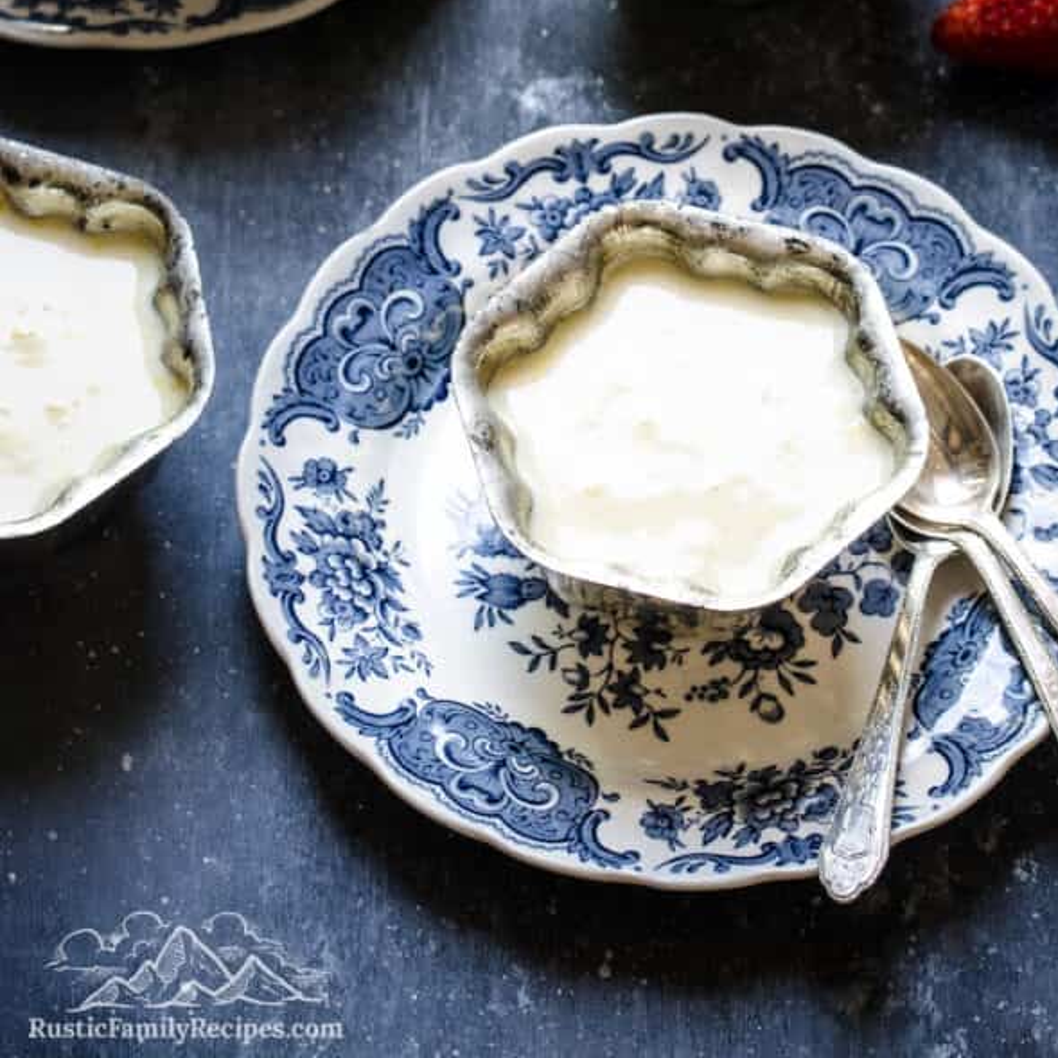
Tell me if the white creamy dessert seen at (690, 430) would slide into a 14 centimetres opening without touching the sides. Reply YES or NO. YES
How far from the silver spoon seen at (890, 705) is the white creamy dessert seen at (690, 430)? 6.5 centimetres
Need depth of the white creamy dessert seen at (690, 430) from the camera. 71.5 centimetres
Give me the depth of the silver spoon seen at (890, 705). 70.2 centimetres
